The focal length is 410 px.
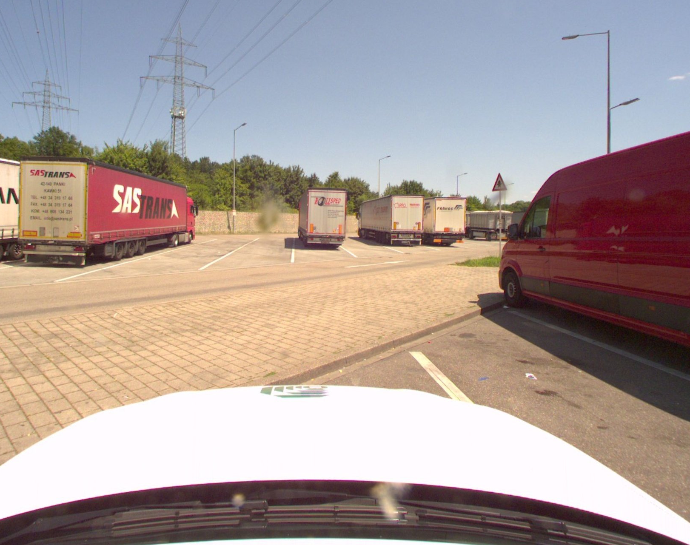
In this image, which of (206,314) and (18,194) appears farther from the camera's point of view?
(18,194)

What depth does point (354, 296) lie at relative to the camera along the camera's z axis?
861cm

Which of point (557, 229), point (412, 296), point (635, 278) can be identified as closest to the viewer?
point (635, 278)

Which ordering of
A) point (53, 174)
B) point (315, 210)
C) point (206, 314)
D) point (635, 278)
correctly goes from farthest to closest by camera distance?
point (315, 210), point (53, 174), point (206, 314), point (635, 278)

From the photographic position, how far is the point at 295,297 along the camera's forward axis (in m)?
8.26

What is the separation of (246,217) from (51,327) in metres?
45.1

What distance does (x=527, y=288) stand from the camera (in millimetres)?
8046

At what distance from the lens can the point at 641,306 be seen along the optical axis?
17.5ft

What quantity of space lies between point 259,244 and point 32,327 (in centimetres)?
2554

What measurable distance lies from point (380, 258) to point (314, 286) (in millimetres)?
12078

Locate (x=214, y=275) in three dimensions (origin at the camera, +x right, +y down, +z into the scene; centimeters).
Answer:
(-441, 10, 1331)

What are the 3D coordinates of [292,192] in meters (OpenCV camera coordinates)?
(-7.91, -11.48, 58.46)

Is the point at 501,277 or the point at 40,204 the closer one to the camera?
the point at 501,277

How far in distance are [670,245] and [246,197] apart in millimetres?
49916

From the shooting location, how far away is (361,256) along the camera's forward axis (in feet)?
77.0

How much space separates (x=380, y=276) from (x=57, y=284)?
9.21 metres

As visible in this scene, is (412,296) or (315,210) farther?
(315,210)

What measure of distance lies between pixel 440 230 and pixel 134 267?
974 inches

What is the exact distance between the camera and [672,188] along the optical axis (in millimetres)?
4860

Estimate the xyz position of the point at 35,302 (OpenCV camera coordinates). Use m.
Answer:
(-6.36, 0.64, 7.76)

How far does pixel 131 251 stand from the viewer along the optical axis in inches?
720

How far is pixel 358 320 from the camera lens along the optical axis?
21.6 feet

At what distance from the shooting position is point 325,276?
13051mm
